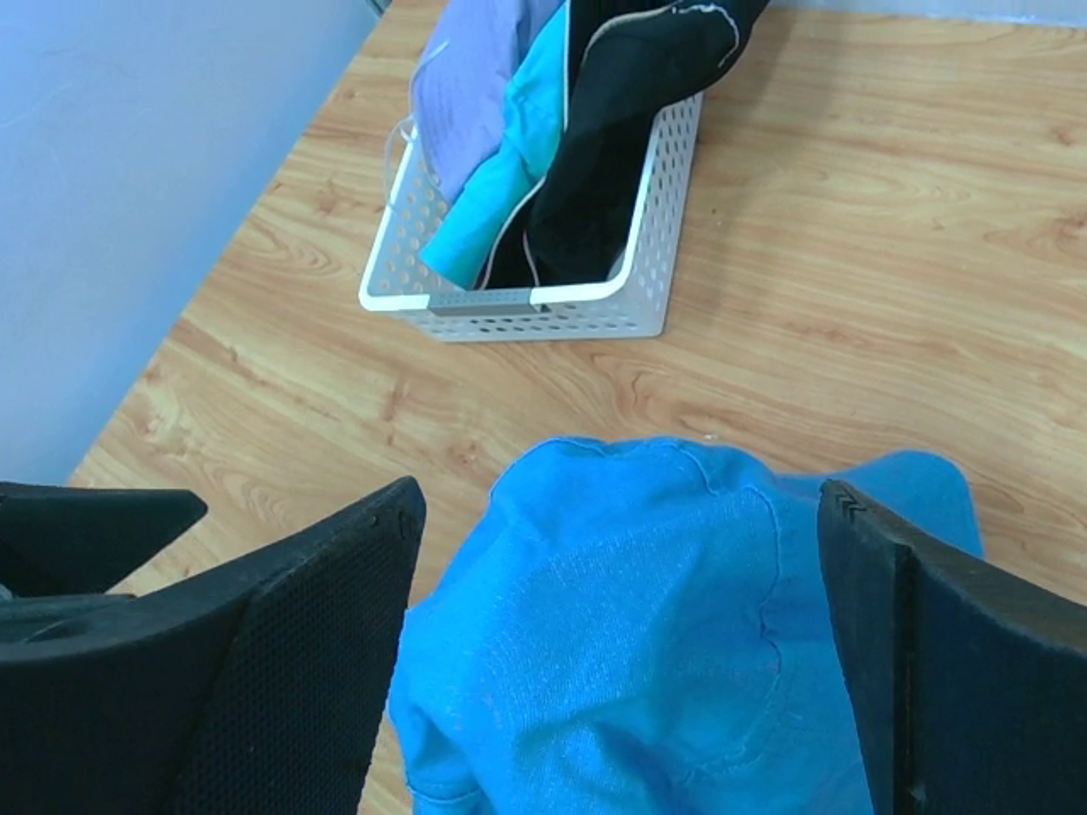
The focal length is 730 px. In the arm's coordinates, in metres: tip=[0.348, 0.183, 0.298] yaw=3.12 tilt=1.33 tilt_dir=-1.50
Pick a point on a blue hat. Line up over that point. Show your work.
Blue hat: at (619, 678)
Spot straight below the gripper: (698, 560)
Error right in the picture ~ -0.020 m
Error up in the picture ~ -0.029 m
Picture right, in the arm's axes = (cos(yaw), sin(yaw)) = (cos(3.12), sin(3.12)) = (-1.000, 0.022)
Picture up, in the arm's axes = (-sin(yaw), cos(yaw)) = (-0.022, -1.000)
Move = error right * picture right + error up * picture up = -0.020 * (-1.000, 0.022) + (-0.029) * (-0.022, -1.000) = (0.021, 0.029) m
Goal = tip + move = (0.348, 0.183) + (0.021, 0.029) = (0.369, 0.212) m
Distance to move = sqrt(0.021**2 + 0.029**2) = 0.036 m
Lined up before the move (within 0.02 m)? 0.036 >= 0.02, so no
